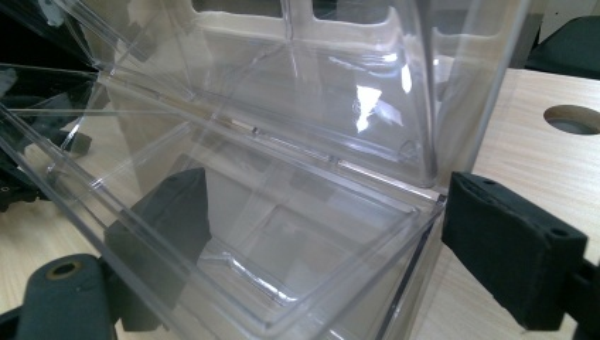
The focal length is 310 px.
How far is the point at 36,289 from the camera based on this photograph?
0.180ft

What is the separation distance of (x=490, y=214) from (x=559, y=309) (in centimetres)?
2.4

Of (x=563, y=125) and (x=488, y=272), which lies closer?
(x=488, y=272)

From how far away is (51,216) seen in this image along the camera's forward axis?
12.51 inches

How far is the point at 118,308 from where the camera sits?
67mm

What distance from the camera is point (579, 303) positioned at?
6.3 centimetres

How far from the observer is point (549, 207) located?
235 mm

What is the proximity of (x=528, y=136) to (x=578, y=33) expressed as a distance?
37.39 inches

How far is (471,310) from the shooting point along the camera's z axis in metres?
0.192

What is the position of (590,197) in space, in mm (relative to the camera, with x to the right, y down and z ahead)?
(225, 22, 236)

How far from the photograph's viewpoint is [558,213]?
0.231 m

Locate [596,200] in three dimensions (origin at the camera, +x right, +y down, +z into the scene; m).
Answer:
(0.227, 0.024, 0.234)

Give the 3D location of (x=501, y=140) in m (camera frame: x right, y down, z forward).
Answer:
(0.195, -0.028, 0.294)

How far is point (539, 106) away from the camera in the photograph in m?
0.322

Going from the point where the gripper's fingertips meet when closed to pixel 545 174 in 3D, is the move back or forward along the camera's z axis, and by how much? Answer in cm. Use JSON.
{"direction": "forward", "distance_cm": 14.6}

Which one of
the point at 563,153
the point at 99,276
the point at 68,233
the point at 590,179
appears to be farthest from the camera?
the point at 68,233

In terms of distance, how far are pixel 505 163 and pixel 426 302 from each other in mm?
155

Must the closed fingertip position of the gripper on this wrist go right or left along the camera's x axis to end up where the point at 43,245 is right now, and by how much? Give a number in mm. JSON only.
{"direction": "left", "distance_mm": 252}

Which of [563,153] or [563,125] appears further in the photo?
[563,125]

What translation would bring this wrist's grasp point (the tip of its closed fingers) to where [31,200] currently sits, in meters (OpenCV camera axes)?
(-0.262, 0.023, 0.176)

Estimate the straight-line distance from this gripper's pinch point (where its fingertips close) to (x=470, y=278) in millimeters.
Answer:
157

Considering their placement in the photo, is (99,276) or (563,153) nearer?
(99,276)

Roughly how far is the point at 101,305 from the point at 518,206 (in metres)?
0.091

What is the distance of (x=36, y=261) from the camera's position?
0.278m

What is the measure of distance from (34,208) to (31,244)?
0.055m

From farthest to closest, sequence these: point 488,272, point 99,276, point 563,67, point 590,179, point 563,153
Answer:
point 563,67 > point 563,153 > point 590,179 > point 488,272 > point 99,276
